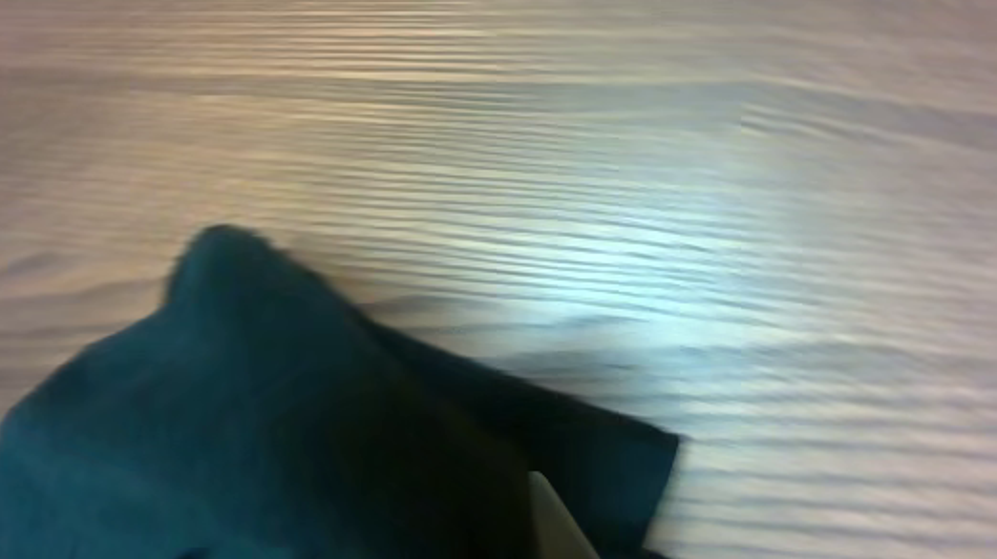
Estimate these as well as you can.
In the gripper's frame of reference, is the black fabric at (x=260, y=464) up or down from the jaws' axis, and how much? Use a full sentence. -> For the arm to point straight at the black fabric at (x=260, y=464), its up/down shift in the gripper frame is 5.3 cm down.
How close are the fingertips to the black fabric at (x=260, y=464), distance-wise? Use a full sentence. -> Right now, the black fabric at (x=260, y=464) is 10.9 cm from the gripper tips.
